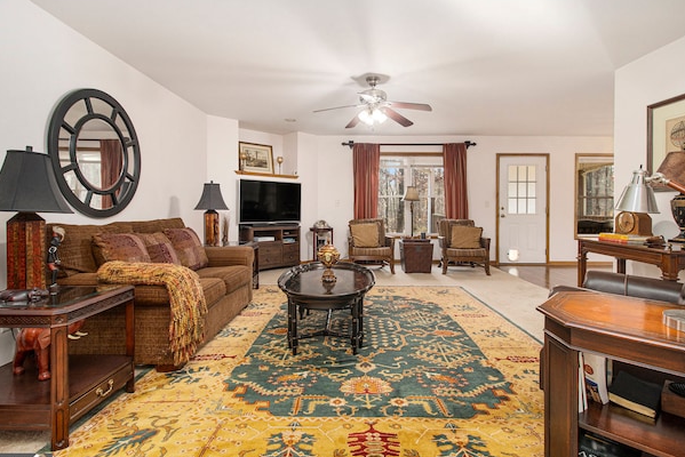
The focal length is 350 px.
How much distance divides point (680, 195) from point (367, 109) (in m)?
2.98

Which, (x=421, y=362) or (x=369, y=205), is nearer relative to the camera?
(x=421, y=362)

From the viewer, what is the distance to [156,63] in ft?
12.0

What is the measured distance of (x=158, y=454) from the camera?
153 centimetres

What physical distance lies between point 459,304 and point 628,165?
231 cm

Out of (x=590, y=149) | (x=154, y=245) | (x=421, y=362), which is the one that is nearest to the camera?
(x=421, y=362)

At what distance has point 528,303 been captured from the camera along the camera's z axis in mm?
4055

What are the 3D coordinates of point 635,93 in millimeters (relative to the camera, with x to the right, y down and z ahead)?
(3002, -1388, 3596)

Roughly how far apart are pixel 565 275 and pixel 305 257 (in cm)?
463

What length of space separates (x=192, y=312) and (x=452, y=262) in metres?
4.79

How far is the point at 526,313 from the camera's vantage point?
3635 millimetres

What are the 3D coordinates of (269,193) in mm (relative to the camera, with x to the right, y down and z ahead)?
(-1312, -623, 6318)

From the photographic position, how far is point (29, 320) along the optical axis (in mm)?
1550

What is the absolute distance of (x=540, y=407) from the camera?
74.0 inches

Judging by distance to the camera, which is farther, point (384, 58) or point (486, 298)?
point (486, 298)

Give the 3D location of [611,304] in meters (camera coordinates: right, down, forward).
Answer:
(1.07, 0.30, 1.39)

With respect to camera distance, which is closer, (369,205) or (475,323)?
(475,323)

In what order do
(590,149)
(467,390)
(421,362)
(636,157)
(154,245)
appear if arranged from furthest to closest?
(590,149)
(636,157)
(154,245)
(421,362)
(467,390)

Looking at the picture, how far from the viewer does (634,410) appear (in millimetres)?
1221

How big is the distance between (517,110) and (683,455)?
519cm

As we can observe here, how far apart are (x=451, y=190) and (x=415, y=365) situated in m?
5.08

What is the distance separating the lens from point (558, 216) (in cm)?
698

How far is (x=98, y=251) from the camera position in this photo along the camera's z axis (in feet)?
8.39
